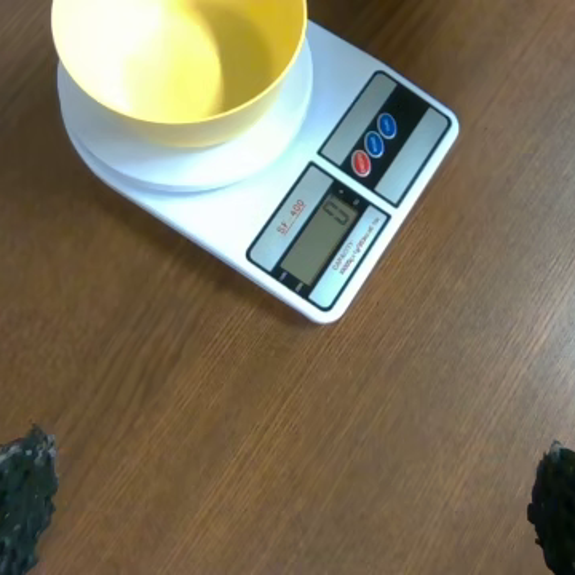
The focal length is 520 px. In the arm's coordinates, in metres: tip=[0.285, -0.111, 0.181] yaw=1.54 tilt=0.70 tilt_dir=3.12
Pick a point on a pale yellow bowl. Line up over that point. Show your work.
Pale yellow bowl: at (182, 63)
Spot straight below the gripper: (302, 435)
Gap right in the image ≈ -0.067 m
Gap up in the image ≈ 0.198 m
Image right, in the arm's axes = (cos(yaw), sin(yaw)) = (cos(1.54), sin(1.54)) = (0.031, 1.000)
Image up, in the arm's axes = (-sin(yaw), cos(yaw)) = (-1.000, 0.031)
Move = gap right × image right + gap up × image up = -0.067 × (0.031, 1.000) + 0.198 × (-1.000, 0.031) = (-0.200, -0.061) m
Goal = tip + move = (0.285, -0.111) + (-0.200, -0.061) = (0.085, -0.172) m
Distance to move = √((-0.200)² + (-0.061)²) = 0.209 m
Lined up before the move (within 0.02 m)? 0.209 ≥ 0.02, so no
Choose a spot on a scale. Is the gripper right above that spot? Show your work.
Scale: at (293, 198)
Spot straight below the gripper: (302, 435)
Gap right in the image ≈ -0.006 m
Gap up in the image ≈ 0.128 m
Image right, in the arm's axes = (cos(yaw), sin(yaw)) = (cos(1.54), sin(1.54)) = (0.031, 1.000)
Image up, in the arm's axes = (-sin(yaw), cos(yaw)) = (-1.000, 0.031)
Move = gap right × image right + gap up × image up = -0.006 × (0.031, 1.000) + 0.128 × (-1.000, 0.031) = (-0.128, -0.002) m
Goal = tip + move = (0.285, -0.111) + (-0.128, -0.002) = (0.157, -0.113) m
Distance to move = √((-0.128)² + (-0.002)²) = 0.128 m
Lined up (within 0.02 m)? 0.128 ≥ 0.02, so no
